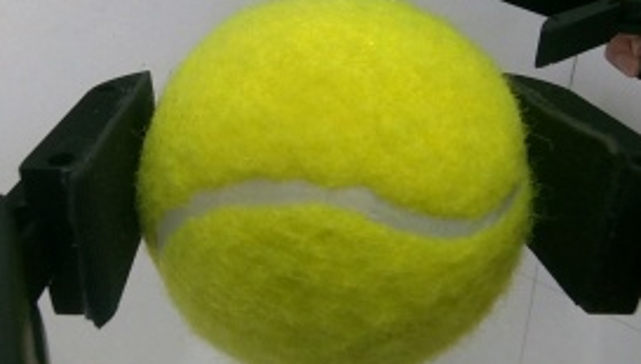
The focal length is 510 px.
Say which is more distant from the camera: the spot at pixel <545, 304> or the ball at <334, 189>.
the spot at pixel <545, 304>
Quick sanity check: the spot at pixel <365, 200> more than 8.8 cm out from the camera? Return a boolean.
false
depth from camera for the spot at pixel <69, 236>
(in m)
0.074 m
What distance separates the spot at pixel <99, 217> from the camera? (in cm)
7.7 cm
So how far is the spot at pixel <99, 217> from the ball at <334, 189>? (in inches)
1.6 in
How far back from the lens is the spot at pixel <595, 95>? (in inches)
14.4 in
